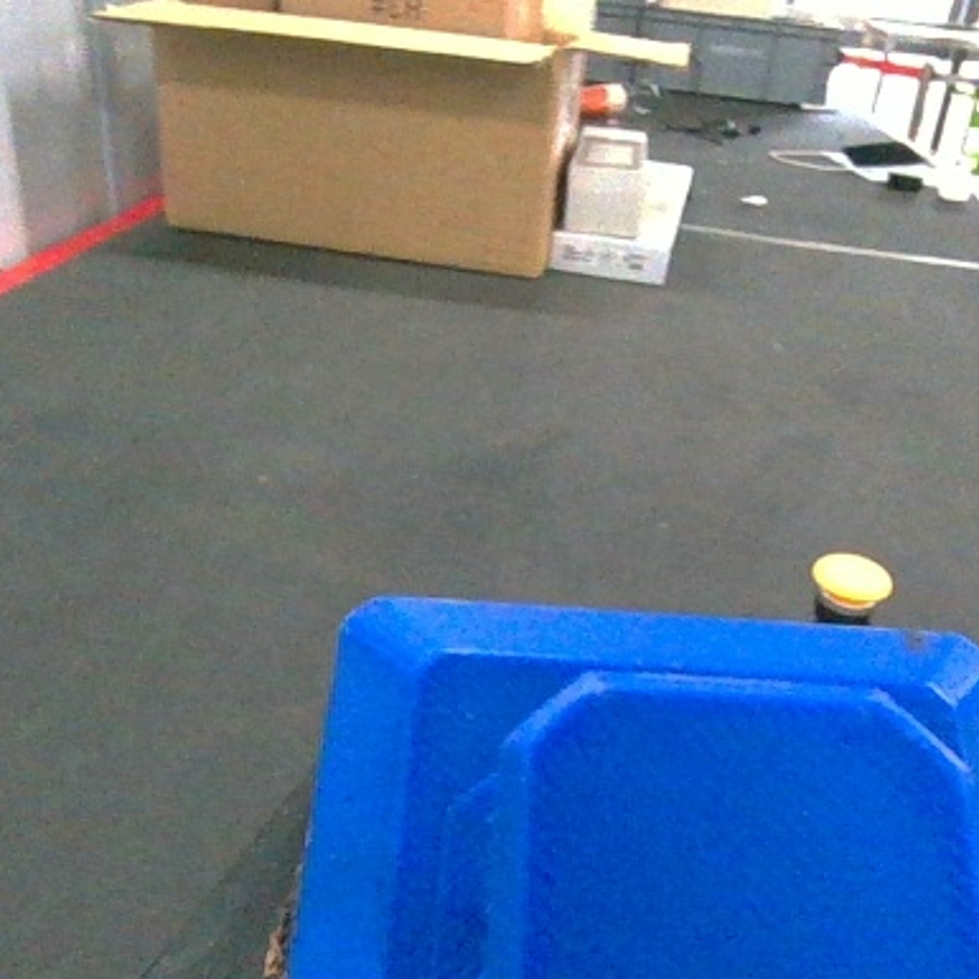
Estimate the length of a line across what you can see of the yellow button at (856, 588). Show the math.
True size ≈ 4.0 cm
Edge pixels: (814, 588), (893, 588)
Size in the image = 893 - 814 = 79 px
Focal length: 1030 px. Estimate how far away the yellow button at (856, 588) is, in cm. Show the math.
Depth = focal length * true size / size in the image = 1030 * 4.0 / 79 = 52.2 cm
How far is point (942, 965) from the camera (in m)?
0.065
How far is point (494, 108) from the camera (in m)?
1.107
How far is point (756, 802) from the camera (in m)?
0.066
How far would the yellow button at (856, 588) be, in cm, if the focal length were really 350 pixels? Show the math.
Depth = focal length * true size / size in the image = 350 * 4.0 / 79 = 17.7 cm
